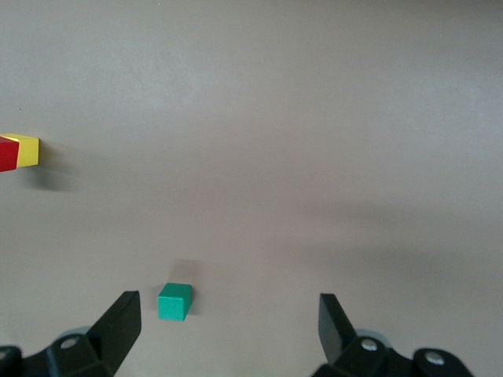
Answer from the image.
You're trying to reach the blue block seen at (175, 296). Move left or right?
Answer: left
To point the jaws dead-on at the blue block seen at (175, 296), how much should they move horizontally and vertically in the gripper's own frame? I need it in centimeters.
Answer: left by 13.0 / down by 18.3
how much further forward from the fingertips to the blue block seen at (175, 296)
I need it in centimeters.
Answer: 38.0
